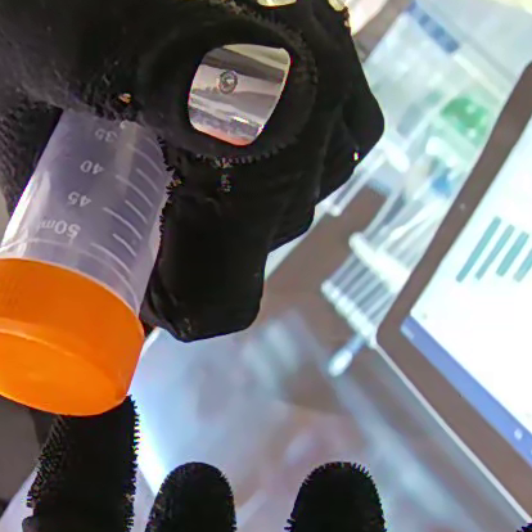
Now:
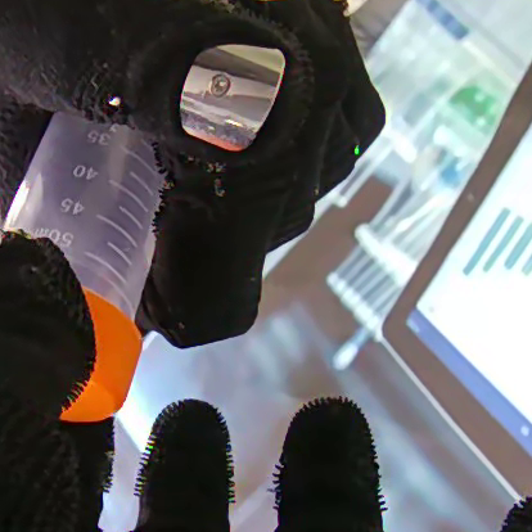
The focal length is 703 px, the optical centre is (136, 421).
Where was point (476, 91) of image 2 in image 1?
[467, 103]
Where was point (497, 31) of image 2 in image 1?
[488, 45]
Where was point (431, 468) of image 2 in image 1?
[426, 472]
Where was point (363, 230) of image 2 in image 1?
[356, 239]
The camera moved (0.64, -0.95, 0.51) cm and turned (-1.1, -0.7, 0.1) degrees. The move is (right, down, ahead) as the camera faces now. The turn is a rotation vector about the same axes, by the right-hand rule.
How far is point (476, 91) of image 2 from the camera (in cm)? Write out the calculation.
In image 1: (467, 103)
Lens distortion: small
Without the rotation = (467, 103) rotated by (1.1, 0.7, -0.1) degrees = (480, 84)
Parallax in y = 84 − 91 = -7 px, too small to triangulate
Depth ≈ 82.7 cm
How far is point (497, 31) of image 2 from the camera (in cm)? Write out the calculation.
In image 1: (488, 45)
Lens distortion: small
Without the rotation = (488, 45) rotated by (1.1, 0.7, -0.1) degrees = (502, 24)
Parallax in y = 24 − 31 = -7 px, too small to triangulate
Depth ≈ 83.1 cm
